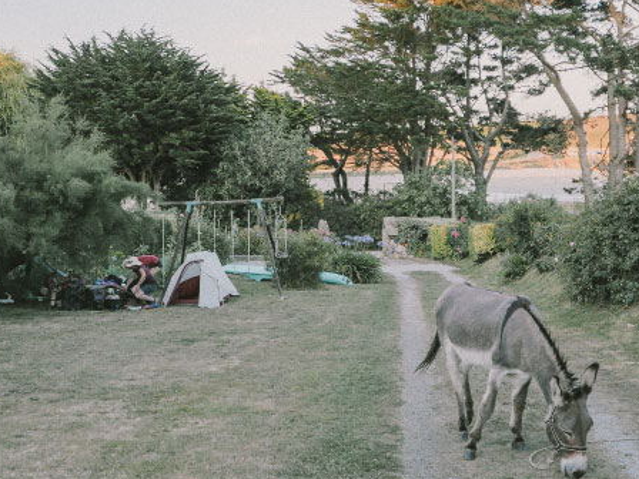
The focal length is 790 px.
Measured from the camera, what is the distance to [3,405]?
8.81 metres

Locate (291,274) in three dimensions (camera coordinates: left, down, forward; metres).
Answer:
(0.86, 1.07, 24.26)

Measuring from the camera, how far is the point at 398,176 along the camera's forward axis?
238 feet

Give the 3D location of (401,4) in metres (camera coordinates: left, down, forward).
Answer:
(-4.78, -13.70, 45.83)

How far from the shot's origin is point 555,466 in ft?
21.9

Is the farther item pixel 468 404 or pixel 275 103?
pixel 275 103

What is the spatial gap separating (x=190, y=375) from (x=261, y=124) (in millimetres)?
34024

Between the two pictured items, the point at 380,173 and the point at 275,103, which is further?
the point at 380,173

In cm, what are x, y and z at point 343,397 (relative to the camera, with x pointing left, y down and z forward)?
(-27, 185, 930)

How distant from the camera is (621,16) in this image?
120ft

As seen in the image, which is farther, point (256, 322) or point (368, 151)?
point (368, 151)

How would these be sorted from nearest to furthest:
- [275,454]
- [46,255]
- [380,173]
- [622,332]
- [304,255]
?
[275,454]
[622,332]
[46,255]
[304,255]
[380,173]

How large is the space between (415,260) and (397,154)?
19.5 m

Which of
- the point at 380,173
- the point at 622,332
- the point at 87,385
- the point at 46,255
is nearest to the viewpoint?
the point at 87,385

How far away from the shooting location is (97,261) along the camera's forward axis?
698 inches

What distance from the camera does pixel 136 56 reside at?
125 ft

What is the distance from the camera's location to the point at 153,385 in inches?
392

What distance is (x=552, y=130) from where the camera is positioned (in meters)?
45.2

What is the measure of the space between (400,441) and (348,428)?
631 millimetres

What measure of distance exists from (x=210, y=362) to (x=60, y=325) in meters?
5.22

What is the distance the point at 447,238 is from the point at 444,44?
640 inches

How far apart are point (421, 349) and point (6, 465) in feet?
23.8

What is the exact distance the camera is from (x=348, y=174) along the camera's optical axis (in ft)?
203
